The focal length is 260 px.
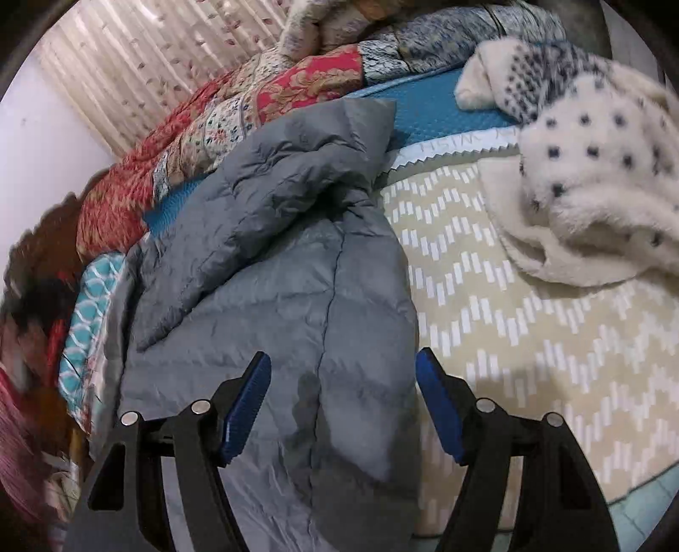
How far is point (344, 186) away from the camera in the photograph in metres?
0.202

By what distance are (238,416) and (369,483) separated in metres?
0.075

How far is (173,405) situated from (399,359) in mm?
203

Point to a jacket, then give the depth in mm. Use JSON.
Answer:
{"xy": [296, 306], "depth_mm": 173}

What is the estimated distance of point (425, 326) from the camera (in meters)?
0.149

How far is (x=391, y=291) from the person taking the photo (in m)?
0.153

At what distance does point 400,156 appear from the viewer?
24.4cm

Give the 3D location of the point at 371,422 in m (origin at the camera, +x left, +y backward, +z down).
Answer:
(-0.015, -0.117, 0.065)

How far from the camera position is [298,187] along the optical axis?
0.194m

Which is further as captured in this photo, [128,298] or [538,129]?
[128,298]

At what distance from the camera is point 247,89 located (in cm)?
47.6

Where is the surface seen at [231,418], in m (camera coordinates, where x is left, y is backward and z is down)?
(0.035, -0.071, 0.041)

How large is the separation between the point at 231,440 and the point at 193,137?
737 mm

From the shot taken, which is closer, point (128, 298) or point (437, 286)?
point (437, 286)

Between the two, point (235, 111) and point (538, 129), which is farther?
point (235, 111)

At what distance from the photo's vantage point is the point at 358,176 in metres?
0.199

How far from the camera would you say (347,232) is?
0.609ft

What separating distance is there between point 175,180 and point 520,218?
0.811 m
